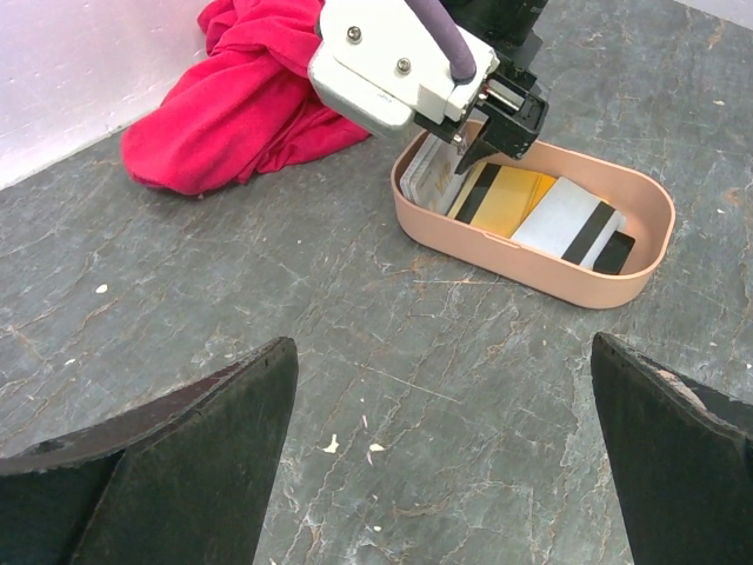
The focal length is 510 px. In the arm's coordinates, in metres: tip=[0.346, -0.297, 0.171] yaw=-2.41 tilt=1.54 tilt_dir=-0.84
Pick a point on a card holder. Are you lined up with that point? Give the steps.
Card holder: pixel (588, 288)
Where the gripper would land if it went straight down: (453, 495)
Offset right in the image ≈ 0.087 m
Offset up in the image ≈ 0.114 m
Image right, in the arm's axes = (cos(yaw), sin(yaw)) = (cos(-2.41), sin(-2.41)) = (-0.744, -0.668)
Image up, in the arm's axes = (-sin(yaw), cos(yaw)) = (0.668, -0.744)
Move = offset right × image right + offset up × image up = 0.087 × (-0.744, -0.668) + 0.114 × (0.668, -0.744) = (0.011, -0.143) m
Target = tip + move = (0.346, -0.297) + (0.011, -0.143) = (0.357, -0.440) m
Length of the move = √(0.011² + (-0.143)²) = 0.143 m
Lined up (within 0.02 m)? 0.143 ≥ 0.02, so no
